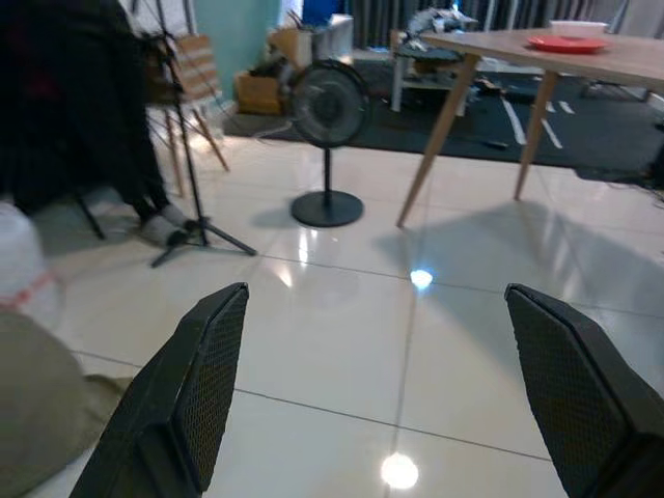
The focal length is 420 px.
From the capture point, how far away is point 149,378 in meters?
0.073

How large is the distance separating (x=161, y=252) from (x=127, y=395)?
142.0 centimetres

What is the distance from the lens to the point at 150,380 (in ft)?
0.236

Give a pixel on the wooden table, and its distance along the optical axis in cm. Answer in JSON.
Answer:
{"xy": [498, 47], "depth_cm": 102.7}

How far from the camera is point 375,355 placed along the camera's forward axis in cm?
102.6

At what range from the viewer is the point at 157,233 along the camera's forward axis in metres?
1.416

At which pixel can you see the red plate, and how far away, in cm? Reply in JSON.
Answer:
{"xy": [565, 44], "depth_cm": 98.4}

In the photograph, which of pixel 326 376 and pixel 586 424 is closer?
pixel 586 424

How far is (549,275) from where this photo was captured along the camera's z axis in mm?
1310

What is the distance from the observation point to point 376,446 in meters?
0.836

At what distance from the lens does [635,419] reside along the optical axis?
6.5cm

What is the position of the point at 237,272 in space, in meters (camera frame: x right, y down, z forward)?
(-0.297, 0.090, 1.299)

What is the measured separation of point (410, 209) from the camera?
1502mm

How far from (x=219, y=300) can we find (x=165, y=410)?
30 mm

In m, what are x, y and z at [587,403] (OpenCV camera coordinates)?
(0.044, 0.028, 0.074)

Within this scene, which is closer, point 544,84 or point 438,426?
point 438,426

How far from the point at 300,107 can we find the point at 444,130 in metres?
0.476

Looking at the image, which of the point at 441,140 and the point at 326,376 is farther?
the point at 441,140
